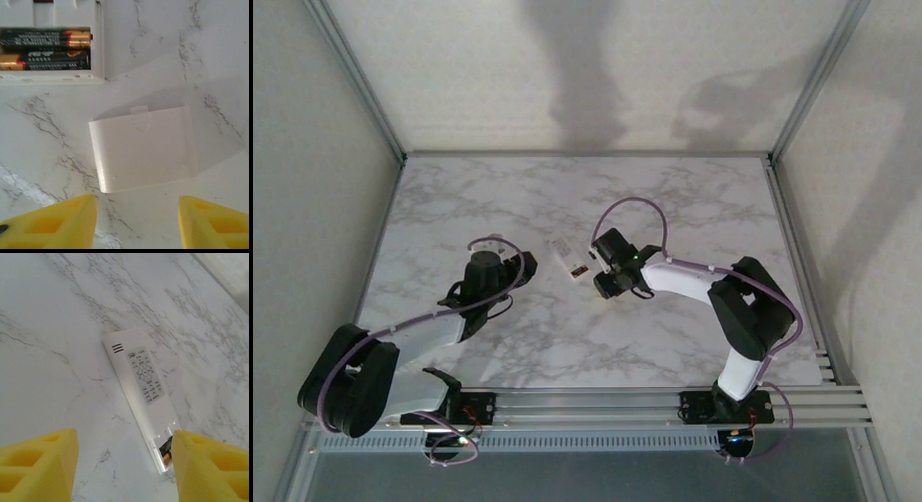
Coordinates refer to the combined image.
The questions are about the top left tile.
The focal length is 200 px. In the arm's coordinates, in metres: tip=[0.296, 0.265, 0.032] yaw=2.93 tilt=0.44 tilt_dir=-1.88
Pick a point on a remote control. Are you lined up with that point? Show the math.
Remote control: pixel (48, 13)
Spot straight below the gripper: (136, 190)
Offset right in the image ≈ -0.043 m
Offset up in the image ≈ 0.089 m
Image right, in the arm's axes = (cos(yaw), sin(yaw)) = (cos(2.93), sin(2.93)) = (-0.978, 0.210)
Image up, in the arm's axes = (-sin(yaw), cos(yaw)) = (-0.210, -0.978)
Move = offset right × image right + offset up × image up = -0.043 × (-0.978, 0.210) + 0.089 × (-0.210, -0.978) = (0.023, -0.096) m
Goal = tip + move = (0.296, 0.265) + (0.023, -0.096) = (0.319, 0.169) m
Distance to move = √(0.023² + (-0.096)²) = 0.099 m
Lined up (within 0.02 m)? 0.099 ≥ 0.02, so no
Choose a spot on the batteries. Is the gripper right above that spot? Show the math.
Batteries: pixel (44, 49)
Spot straight below the gripper: (136, 190)
Offset right in the image ≈ -0.045 m
Offset up in the image ≈ 0.073 m
Image right, in the arm's axes = (cos(yaw), sin(yaw)) = (cos(2.93), sin(2.93)) = (-0.978, 0.210)
Image up, in the arm's axes = (-sin(yaw), cos(yaw)) = (-0.210, -0.978)
Move = offset right × image right + offset up × image up = -0.045 × (-0.978, 0.210) + 0.073 × (-0.210, -0.978) = (0.029, -0.081) m
Goal = tip + move = (0.296, 0.265) + (0.029, -0.081) = (0.325, 0.184) m
Distance to move = √(0.029² + (-0.081)²) = 0.086 m
Lined up (within 0.02 m)? 0.086 ≥ 0.02, so no
